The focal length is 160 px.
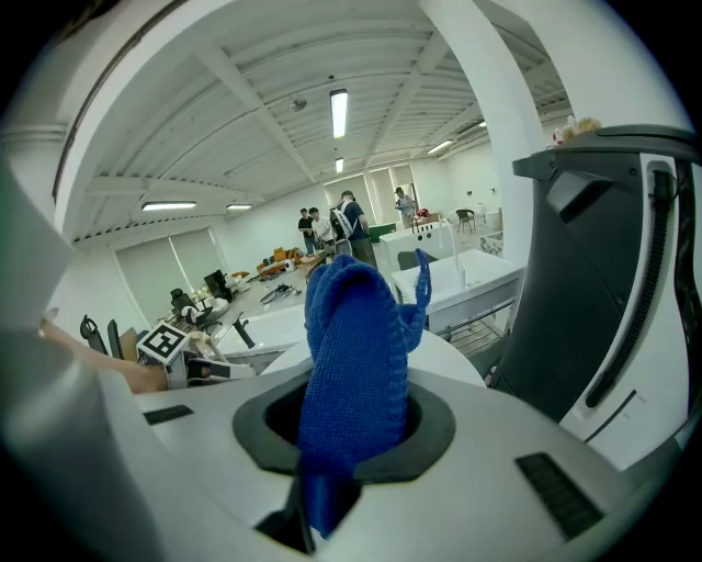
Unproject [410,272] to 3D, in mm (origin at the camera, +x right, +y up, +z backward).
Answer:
(421, 34, -1069)

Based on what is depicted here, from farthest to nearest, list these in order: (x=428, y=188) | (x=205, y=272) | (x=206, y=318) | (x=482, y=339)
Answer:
(x=428, y=188) > (x=205, y=272) > (x=206, y=318) > (x=482, y=339)

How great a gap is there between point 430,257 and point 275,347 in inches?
49.77

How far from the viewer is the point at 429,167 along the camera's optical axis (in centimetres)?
475.0

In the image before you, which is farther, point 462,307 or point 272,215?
point 272,215

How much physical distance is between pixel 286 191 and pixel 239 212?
178.6cm

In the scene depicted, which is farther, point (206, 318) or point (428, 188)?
point (428, 188)

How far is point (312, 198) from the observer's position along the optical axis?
507.5 cm

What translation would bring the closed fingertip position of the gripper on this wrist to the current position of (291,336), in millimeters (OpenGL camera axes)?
(-288, -251, -701)

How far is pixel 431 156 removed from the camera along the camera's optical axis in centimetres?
464.5

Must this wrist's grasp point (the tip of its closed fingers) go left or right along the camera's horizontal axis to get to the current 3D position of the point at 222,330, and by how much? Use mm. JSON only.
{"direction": "left", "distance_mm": 2670}

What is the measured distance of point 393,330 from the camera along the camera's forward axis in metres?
0.078

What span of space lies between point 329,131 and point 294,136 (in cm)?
66.7

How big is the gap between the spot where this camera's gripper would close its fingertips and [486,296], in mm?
943

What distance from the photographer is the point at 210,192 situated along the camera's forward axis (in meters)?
2.883

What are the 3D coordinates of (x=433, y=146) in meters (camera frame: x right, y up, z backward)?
(2.493, 3.817, -3.747)

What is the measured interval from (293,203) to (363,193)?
2.356 m

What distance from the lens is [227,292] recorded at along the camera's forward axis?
444.7 cm

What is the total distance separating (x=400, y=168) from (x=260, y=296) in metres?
5.982

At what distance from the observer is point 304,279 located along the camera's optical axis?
415.4 centimetres

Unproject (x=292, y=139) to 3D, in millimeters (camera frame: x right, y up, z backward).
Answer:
(-1003, 2486, -2393)

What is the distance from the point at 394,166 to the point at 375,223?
2113 millimetres

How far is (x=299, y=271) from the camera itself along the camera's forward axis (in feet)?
15.880

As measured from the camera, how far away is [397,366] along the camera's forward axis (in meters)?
0.069

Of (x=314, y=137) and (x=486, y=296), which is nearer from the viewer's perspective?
(x=486, y=296)

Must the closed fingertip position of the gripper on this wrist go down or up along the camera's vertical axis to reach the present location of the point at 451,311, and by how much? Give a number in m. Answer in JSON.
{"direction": "down", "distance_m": 0.110}

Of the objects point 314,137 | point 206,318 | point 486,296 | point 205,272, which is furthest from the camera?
point 205,272
